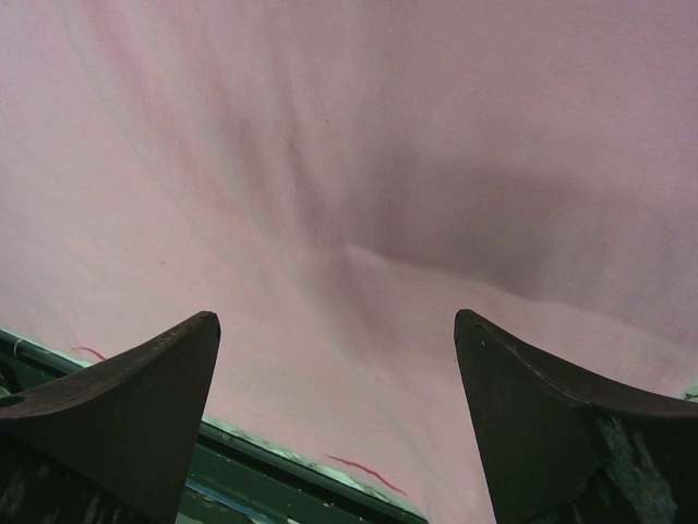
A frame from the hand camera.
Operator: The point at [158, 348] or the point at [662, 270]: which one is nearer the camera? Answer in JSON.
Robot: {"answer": "point at [158, 348]"}
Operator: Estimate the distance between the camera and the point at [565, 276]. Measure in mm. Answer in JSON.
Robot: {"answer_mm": 154}
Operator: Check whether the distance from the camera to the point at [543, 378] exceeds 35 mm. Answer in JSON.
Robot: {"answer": true}
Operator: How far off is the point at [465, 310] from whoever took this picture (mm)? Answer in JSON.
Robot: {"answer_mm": 142}
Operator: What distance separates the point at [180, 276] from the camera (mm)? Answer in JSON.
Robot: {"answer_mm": 231}
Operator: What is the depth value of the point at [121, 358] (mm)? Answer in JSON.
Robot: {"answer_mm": 101}
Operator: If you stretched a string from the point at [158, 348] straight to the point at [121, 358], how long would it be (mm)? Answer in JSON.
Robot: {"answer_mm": 9}
